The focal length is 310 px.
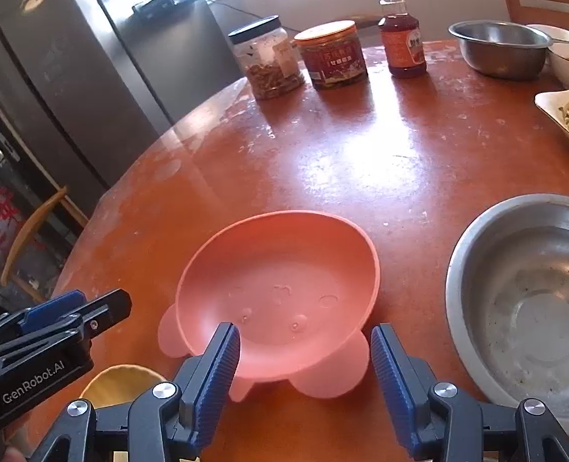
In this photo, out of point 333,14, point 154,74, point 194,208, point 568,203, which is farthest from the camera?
point 333,14

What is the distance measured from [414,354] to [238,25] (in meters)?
1.432

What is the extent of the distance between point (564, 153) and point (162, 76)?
1068mm

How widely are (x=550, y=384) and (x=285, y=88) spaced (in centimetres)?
54.1

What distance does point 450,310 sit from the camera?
0.133 metres

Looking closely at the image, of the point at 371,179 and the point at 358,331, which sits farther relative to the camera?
the point at 371,179

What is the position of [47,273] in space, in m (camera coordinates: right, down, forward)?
(-1.370, 0.216, 1.384)

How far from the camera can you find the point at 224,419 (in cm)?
18.0

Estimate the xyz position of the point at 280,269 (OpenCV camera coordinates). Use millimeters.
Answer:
(-3, 31, 249)

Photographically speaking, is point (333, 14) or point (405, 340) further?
point (333, 14)

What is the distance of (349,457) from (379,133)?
0.314m

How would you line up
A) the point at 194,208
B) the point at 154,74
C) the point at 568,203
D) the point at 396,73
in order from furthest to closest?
the point at 154,74
the point at 396,73
the point at 194,208
the point at 568,203

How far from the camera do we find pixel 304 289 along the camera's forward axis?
8.90 inches

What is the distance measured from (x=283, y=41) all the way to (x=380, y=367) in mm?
523

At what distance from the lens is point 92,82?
2.540ft

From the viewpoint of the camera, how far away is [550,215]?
0.471ft

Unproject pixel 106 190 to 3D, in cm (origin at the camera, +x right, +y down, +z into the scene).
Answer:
(-80.0, -19.0, 122.2)

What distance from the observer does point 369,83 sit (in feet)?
1.417

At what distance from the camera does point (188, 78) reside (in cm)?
100.6

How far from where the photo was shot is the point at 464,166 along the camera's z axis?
0.249 metres

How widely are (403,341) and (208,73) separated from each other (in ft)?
4.047

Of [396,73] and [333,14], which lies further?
[333,14]

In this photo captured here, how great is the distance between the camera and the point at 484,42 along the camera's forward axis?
291mm
